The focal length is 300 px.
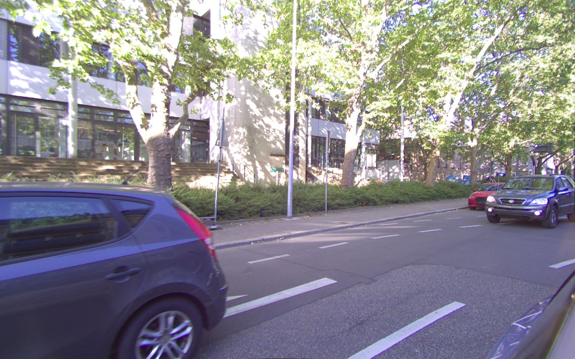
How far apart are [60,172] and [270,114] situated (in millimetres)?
12162

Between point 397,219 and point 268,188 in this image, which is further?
point 268,188

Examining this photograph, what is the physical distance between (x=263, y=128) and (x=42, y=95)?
40.8 feet

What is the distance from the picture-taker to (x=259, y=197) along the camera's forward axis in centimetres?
1068

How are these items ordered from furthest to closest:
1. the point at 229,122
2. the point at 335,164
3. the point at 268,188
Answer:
the point at 335,164, the point at 229,122, the point at 268,188

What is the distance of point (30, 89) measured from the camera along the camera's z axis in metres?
16.0

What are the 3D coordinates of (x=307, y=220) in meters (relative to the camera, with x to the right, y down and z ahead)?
(0.82, 1.46, 10.18)

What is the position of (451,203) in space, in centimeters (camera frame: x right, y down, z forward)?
(966, 153, 1714)

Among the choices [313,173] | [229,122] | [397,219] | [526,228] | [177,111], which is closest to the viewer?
[526,228]

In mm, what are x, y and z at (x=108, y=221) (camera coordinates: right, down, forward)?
(-1964, 489, 3341)

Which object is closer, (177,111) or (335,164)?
(177,111)

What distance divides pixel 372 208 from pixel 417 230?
4848 millimetres

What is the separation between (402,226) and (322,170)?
14.2 m

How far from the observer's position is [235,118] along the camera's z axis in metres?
19.1

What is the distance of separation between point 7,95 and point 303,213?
16710mm

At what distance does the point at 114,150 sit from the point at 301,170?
1250 centimetres

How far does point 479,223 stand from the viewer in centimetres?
1020

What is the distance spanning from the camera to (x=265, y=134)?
20.0 meters

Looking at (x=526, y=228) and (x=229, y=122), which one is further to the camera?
(x=229, y=122)

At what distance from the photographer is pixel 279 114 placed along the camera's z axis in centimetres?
2071

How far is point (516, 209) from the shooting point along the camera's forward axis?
9.71 m

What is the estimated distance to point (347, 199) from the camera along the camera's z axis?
13.2 meters

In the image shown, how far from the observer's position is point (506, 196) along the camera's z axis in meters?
10.1
